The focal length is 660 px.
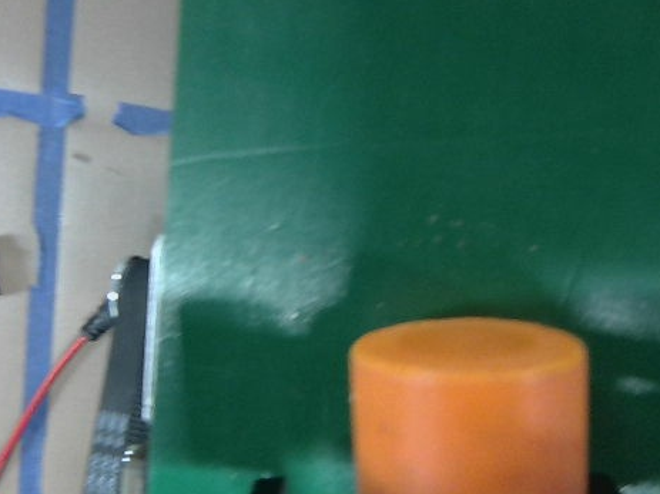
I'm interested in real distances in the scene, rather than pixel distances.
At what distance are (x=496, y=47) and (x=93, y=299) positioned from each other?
0.169 m

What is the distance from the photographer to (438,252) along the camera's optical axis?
146 mm

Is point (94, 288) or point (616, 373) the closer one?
point (616, 373)

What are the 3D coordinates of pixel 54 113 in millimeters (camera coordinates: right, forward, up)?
(-93, 234, 46)

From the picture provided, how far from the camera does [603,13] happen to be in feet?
0.439

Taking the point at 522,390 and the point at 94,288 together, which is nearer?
the point at 522,390

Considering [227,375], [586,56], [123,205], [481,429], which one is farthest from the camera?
[123,205]

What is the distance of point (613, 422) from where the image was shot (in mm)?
143

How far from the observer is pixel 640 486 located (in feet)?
0.471

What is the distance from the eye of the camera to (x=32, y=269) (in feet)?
0.799

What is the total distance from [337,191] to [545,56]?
2.07 inches

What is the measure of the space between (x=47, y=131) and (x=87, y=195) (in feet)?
0.083

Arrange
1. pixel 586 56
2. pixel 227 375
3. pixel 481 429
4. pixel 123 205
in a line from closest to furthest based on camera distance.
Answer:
pixel 481 429
pixel 586 56
pixel 227 375
pixel 123 205

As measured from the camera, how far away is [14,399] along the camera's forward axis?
0.252 metres

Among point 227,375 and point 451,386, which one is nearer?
point 451,386

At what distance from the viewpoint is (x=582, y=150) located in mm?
138

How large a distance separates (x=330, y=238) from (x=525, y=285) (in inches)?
1.76

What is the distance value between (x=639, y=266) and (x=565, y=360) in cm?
3.5

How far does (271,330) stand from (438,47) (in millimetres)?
73

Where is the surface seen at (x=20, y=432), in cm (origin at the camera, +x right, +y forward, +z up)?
(-11.5, 25.2, -6.9)

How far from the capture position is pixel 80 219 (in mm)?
238

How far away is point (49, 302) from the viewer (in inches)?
9.62

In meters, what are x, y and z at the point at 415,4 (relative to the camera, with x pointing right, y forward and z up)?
(0.018, 0.140, 0.051)
